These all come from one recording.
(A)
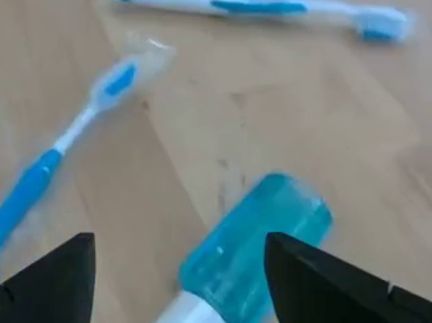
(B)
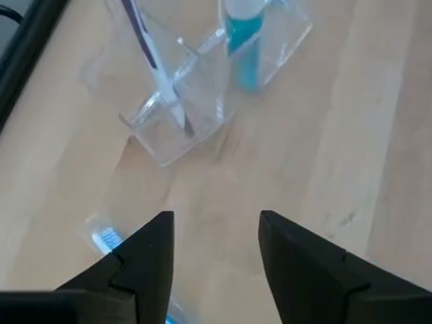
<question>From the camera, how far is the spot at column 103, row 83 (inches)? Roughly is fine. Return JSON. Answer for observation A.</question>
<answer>{"estimate_in": 8}</answer>
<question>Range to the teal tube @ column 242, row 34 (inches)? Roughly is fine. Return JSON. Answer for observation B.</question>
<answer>{"estimate_in": 8}</answer>
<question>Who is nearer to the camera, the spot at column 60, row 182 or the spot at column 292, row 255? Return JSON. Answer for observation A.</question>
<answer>{"estimate": "spot at column 292, row 255"}</answer>
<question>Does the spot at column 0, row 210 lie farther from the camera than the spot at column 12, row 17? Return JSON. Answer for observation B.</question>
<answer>{"estimate": false}</answer>
